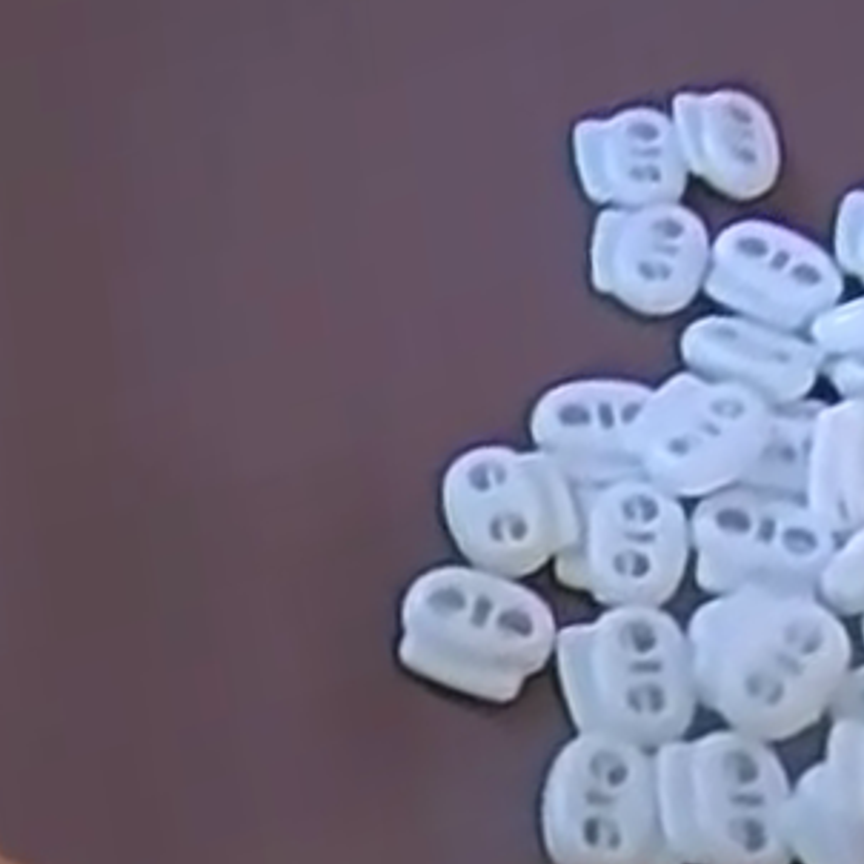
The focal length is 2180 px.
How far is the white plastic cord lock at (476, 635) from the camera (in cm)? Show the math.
Edge pixels: (400, 607), (549, 659)
True size ≈ 2.3 cm
Apparent size = √((549 - 400)² + (659 - 607)²) = 158 px
Depth = focal length × true size / apparent size = 2180 × 2.3 / 158 = 31.7 cm
